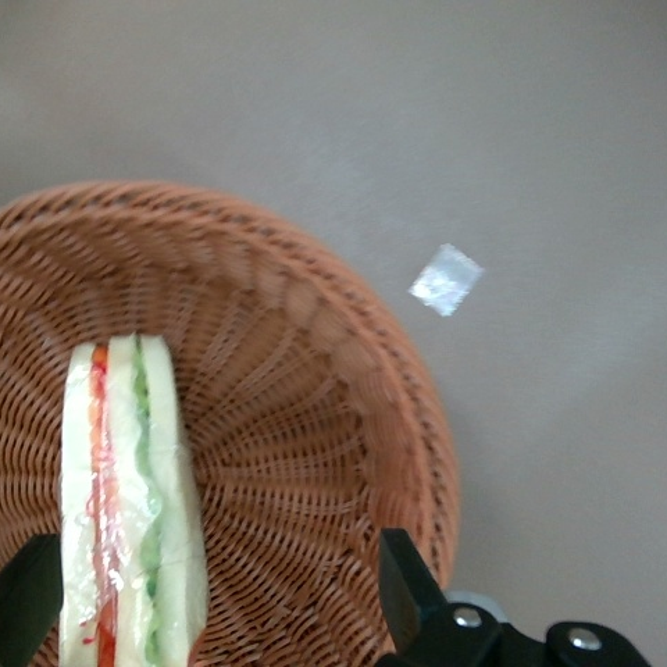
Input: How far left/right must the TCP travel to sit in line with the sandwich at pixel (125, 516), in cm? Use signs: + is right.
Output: -4.0
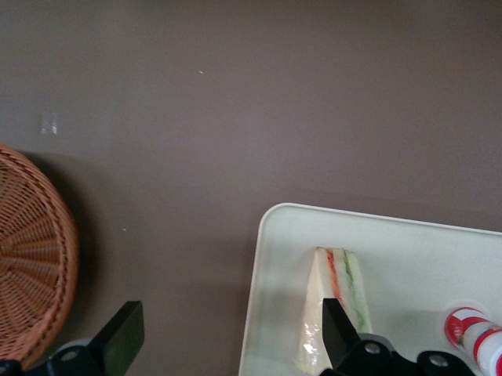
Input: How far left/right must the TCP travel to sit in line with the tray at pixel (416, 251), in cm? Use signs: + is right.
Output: 20.3
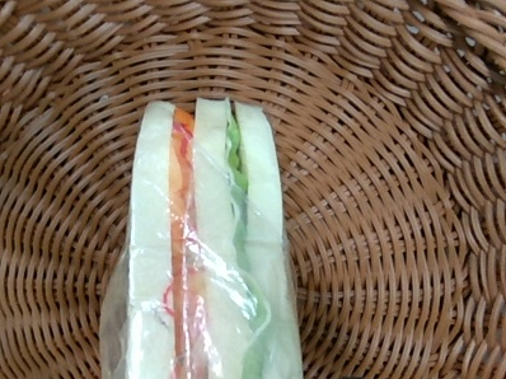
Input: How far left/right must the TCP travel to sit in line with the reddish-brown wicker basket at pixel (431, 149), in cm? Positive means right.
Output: 9.6
